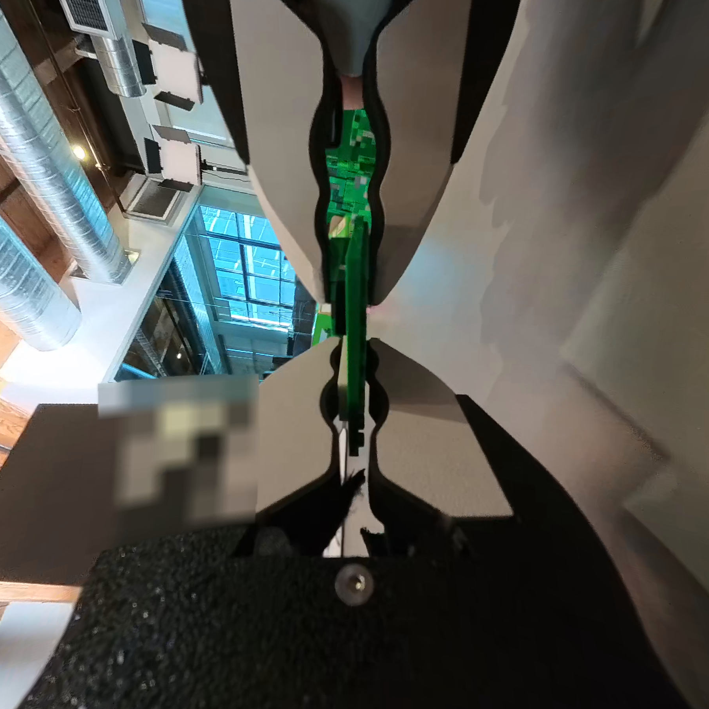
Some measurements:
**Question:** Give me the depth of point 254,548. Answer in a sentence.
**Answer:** The camera sees point 254,548 at a depth of 5.7 cm.

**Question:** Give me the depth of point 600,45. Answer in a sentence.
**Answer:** The camera sees point 600,45 at a depth of 12.2 cm.

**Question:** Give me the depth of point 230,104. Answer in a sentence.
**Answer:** The camera sees point 230,104 at a depth of 10.2 cm.

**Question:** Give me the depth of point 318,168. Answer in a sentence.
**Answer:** The camera sees point 318,168 at a depth of 11.4 cm.

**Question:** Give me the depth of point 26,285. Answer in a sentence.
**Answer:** The camera sees point 26,285 at a depth of 224.7 cm.

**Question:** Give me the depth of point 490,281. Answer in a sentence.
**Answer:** The camera sees point 490,281 at a depth of 17.0 cm.

